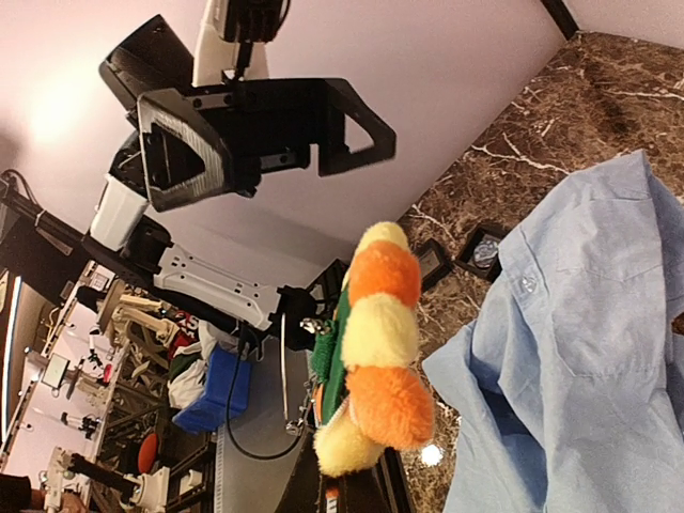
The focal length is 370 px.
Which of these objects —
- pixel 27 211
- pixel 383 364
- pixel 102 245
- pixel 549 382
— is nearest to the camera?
pixel 383 364

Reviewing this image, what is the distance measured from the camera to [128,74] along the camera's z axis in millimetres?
217

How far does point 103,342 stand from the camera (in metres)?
3.255

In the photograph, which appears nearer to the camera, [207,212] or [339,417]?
[339,417]

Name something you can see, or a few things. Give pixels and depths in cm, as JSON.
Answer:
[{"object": "brooch", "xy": [374, 354], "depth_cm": 6.4}, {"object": "shirt", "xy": [577, 354], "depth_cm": 20.5}]

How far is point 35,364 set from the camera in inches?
103.99

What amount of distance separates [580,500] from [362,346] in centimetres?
22.4

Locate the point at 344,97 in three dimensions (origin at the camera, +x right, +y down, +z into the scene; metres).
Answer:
(0.007, -0.093, 0.201)

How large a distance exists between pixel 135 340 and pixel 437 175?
265.7 centimetres

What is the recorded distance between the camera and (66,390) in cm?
263.3

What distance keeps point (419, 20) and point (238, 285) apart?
1.752 feet

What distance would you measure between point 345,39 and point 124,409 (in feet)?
12.159

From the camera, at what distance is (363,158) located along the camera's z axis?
0.204m

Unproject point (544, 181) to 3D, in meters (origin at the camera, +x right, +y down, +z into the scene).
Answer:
(0.303, -0.108, 0.455)

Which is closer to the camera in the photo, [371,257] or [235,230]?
[371,257]

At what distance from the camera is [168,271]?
49.8 cm

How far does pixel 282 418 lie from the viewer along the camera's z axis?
0.657m

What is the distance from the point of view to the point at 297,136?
0.778ft
